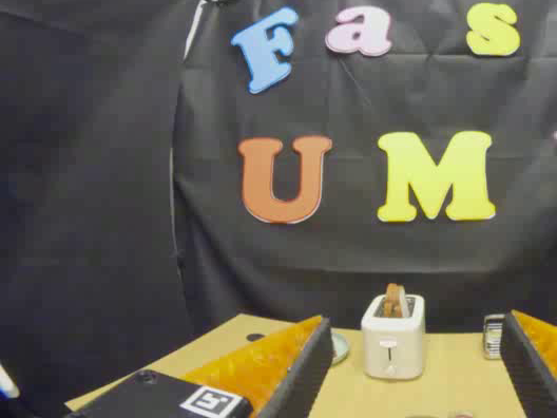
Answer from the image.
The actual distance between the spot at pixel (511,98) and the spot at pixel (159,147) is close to 118.3 centimeters.
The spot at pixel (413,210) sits 91.4 centimeters from the camera.
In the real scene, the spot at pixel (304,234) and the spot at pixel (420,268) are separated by 36.2 centimeters, point to point.
